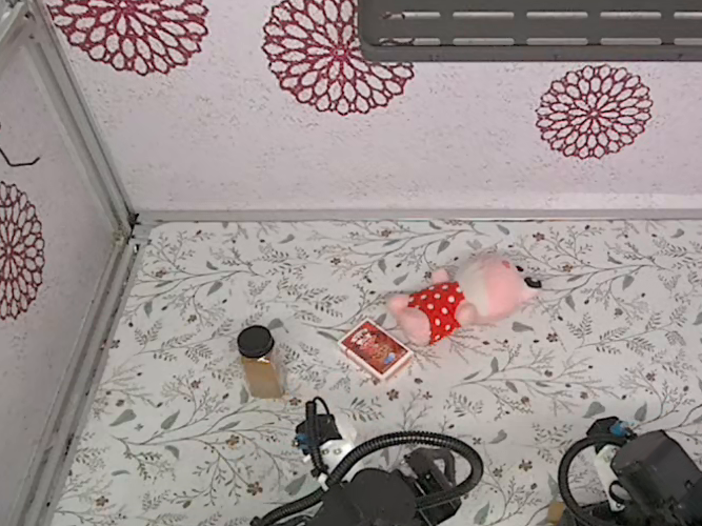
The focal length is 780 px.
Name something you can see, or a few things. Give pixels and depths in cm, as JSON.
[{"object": "brown spice jar black lid", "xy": [261, 371], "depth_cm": 97.4}]
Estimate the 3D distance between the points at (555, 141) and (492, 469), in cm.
51.3
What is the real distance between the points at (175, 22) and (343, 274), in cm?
40.7
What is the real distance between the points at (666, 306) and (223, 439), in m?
0.635
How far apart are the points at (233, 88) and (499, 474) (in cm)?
64.2
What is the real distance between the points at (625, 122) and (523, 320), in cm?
33.5
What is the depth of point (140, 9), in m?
1.010
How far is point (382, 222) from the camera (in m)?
1.230
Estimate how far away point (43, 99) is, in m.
1.063
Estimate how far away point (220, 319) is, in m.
1.110
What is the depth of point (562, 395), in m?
1.031
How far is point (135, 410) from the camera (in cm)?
101.6
